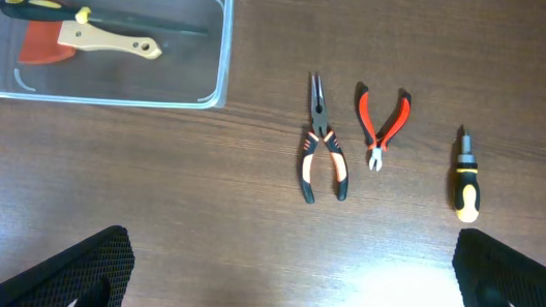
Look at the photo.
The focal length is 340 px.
The pliers at [322, 131] sits 347 mm from the gripper's fingertips.
